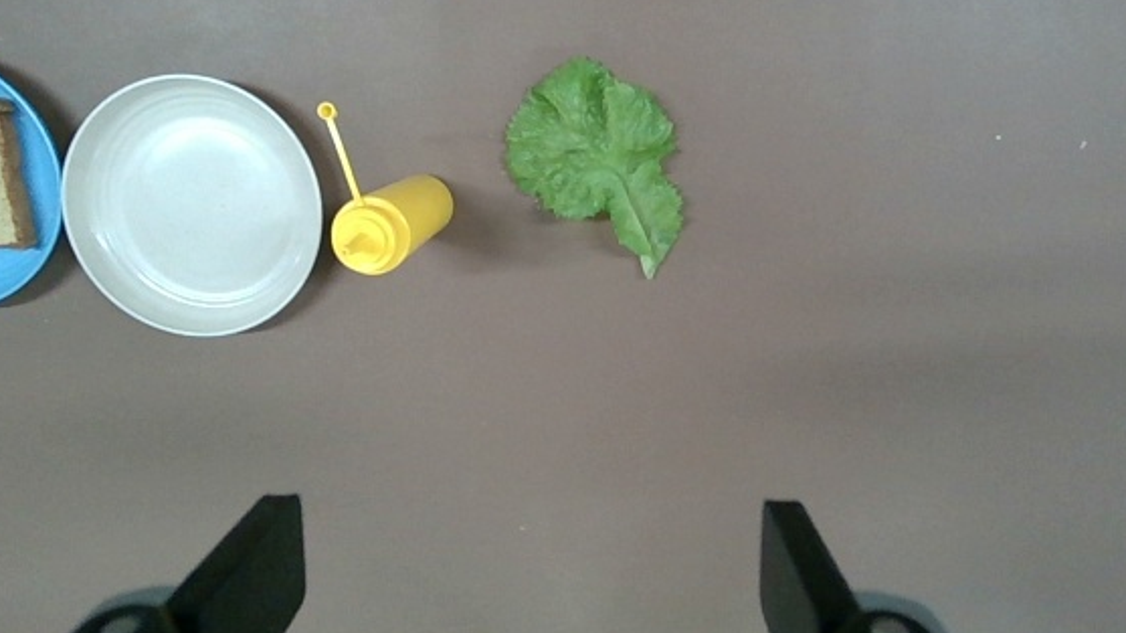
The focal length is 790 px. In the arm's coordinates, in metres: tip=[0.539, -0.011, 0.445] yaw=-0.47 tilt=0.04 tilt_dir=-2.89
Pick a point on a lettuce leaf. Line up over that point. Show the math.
Lettuce leaf: at (589, 138)
Going straight down, the gripper lands at: (588, 230)
Error right in the picture ≈ 0.001 m
Error up in the picture ≈ 0.070 m
Picture right, in the arm's axes = (cos(yaw), sin(yaw)) = (cos(-0.47), sin(-0.47)) = (0.892, -0.453)
Picture up, in the arm's axes = (-sin(yaw), cos(yaw)) = (0.453, 0.892)
Move = error right × picture right + error up × picture up = 0.001 × (0.892, -0.453) + 0.070 × (0.453, 0.892) = (0.033, 0.062) m
New position = tip + move = (0.539, -0.011) + (0.033, 0.062) = (0.572, 0.051) m
Distance to move = √(0.033² + 0.062²) = 0.070 m
Lined up before moving (within 0.02 m)? 0.070 ≥ 0.02, so no
